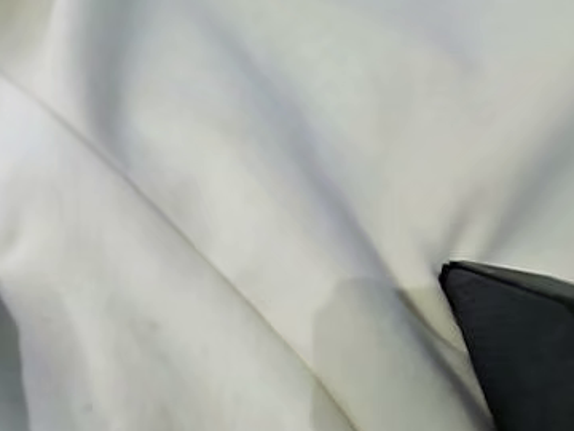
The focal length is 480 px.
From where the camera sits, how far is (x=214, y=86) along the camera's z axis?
0.109 metres

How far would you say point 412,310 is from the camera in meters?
0.089

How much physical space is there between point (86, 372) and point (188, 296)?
1.01 inches

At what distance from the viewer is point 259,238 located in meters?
0.094

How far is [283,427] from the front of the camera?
77 millimetres

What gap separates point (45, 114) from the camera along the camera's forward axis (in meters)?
0.104

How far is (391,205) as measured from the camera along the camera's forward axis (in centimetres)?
10.5

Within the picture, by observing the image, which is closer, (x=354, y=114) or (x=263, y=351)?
(x=263, y=351)

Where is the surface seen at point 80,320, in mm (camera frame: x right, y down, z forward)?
(-42, 21, 93)

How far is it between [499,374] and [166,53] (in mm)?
93

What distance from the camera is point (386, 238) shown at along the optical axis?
0.330 ft

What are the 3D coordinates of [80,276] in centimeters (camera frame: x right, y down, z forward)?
(-4.3, 1.3, 9.6)

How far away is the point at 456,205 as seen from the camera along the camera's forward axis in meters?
0.104

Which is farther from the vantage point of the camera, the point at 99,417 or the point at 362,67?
the point at 362,67

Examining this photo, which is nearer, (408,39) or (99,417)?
(99,417)

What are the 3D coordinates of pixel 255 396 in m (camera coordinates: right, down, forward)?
(-0.005, 0.032, 0.081)

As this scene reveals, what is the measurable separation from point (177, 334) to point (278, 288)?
0.070ft

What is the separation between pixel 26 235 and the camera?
0.095 meters

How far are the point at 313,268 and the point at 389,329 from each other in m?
0.017

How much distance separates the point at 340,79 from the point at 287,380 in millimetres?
72

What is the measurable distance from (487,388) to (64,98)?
0.330 ft
